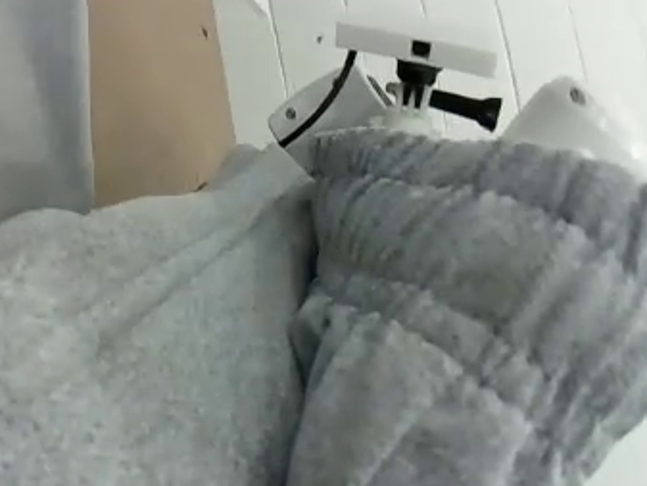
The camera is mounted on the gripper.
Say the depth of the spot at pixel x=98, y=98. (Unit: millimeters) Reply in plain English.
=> The estimated depth of the spot at pixel x=98, y=98 from the camera is 408 mm.
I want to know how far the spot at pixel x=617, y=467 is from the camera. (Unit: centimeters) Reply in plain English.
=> Along the camera's viewing axis, the spot at pixel x=617, y=467 is 172.9 cm out.
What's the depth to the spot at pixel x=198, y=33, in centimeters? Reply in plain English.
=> The spot at pixel x=198, y=33 sits 67.9 cm from the camera.
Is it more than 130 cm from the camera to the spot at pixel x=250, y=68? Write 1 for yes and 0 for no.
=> 1
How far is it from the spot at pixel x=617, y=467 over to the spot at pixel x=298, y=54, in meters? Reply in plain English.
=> The spot at pixel x=617, y=467 and the spot at pixel x=298, y=54 are 1.387 m apart.
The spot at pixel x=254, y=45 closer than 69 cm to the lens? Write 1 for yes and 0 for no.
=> 0
